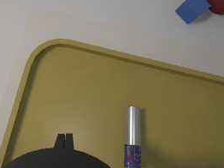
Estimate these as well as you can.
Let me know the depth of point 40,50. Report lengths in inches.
11.5 inches

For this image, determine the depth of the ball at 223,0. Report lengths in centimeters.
34.8 centimeters

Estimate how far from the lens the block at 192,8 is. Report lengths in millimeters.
344 millimeters

